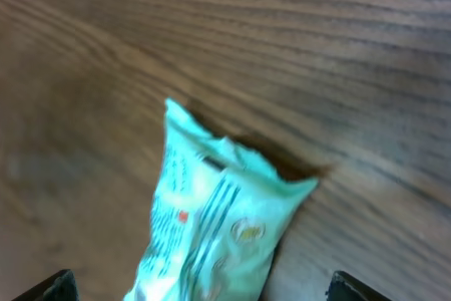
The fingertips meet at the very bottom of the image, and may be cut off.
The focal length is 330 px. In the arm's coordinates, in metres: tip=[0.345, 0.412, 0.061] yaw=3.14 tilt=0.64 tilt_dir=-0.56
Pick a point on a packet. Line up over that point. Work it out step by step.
Packet: pixel (208, 256)
Where the gripper would land: (267, 238)
Error right in the image ≈ -0.022 m
Error up in the image ≈ -0.009 m
Image right, in the arm's axes = (cos(yaw), sin(yaw)) = (cos(3.14), sin(3.14)) = (-1.000, 0.002)
Image up, in the arm's axes = (-sin(yaw), cos(yaw)) = (-0.002, -1.000)
Move = error right × image right + error up × image up = -0.022 × (-1.000, 0.002) + (-0.009) × (-0.002, -1.000) = (0.022, 0.009) m
Target = tip + move = (0.345, 0.412) + (0.022, 0.009) = (0.367, 0.421) m
Distance to move = √(0.022² + 0.009²) = 0.024 m
Lined up before moving (within 0.02 m)? 0.024 ≥ 0.02, so no
